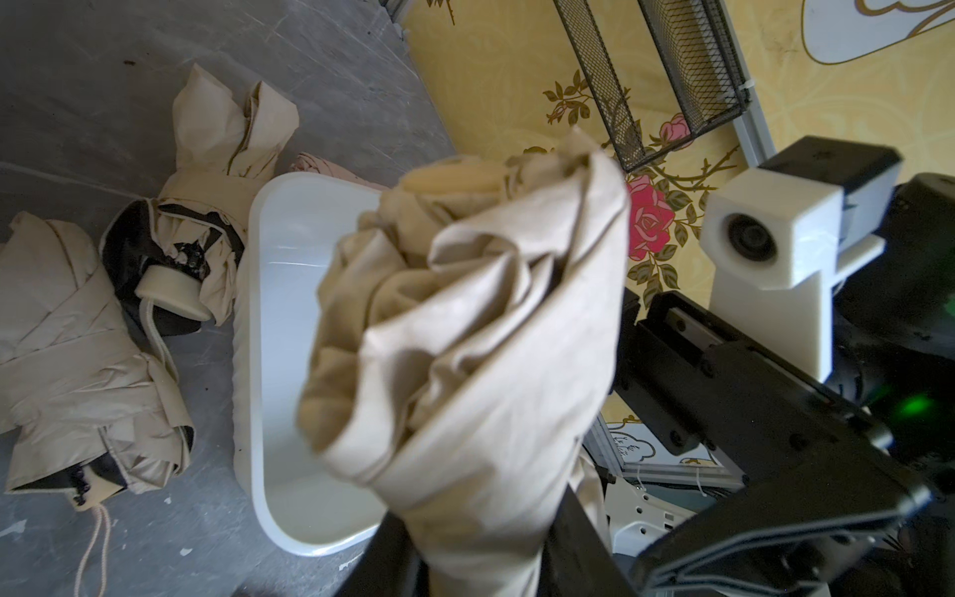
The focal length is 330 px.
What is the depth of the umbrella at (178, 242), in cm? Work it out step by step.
True size: about 18.7 cm
Edges: (146, 332), (231, 94)
Size in the image = sqrt((231 - 146)^2 + (332 - 94)^2) = 253 px
Depth = focal length * true size / size in the image = 330 * 18.7 / 253 = 24.4 cm
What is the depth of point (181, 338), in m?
0.281
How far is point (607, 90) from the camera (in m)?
0.499
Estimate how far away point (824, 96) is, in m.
0.400
